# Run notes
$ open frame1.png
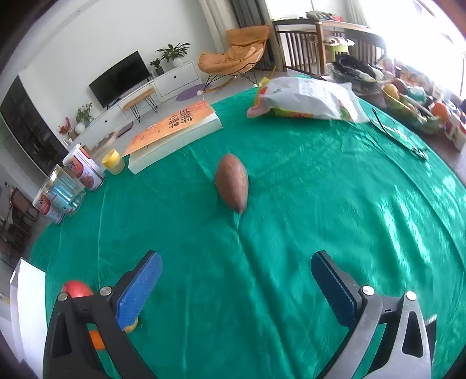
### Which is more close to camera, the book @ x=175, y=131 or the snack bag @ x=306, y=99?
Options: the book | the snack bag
the snack bag

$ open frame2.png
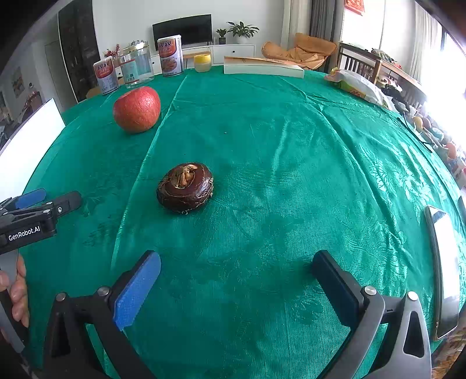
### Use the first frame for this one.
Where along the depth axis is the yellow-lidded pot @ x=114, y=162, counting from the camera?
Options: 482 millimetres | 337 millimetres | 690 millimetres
337 millimetres

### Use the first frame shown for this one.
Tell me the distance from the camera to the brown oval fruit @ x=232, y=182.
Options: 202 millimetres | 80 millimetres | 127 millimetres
202 millimetres

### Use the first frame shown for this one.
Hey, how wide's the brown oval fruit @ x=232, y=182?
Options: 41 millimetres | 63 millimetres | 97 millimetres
41 millimetres

